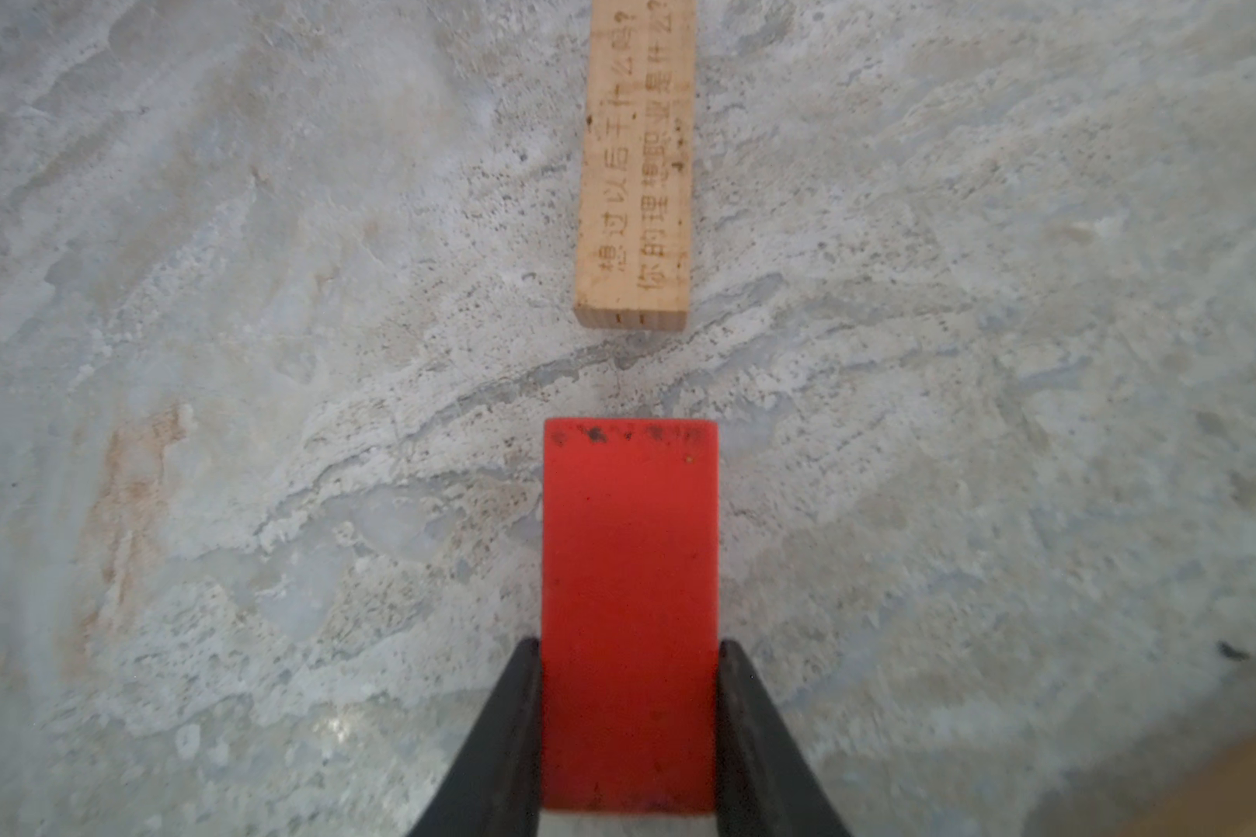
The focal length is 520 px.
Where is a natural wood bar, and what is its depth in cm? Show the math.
Location: (634, 157)
Opposite edges: (583, 155), (693, 158)
Size in pixels = sqrt((693 - 583)**2 + (158 - 155)**2) = 110 px
True size ~ 2.5 cm
Depth = focal length * true size / size in pixels = 520 * 2.5 / 110 = 11.8 cm
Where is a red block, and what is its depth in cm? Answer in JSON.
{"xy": [628, 551], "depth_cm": 8.9}
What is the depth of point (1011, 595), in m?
0.111
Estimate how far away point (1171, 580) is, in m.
0.111
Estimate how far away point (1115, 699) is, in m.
0.107
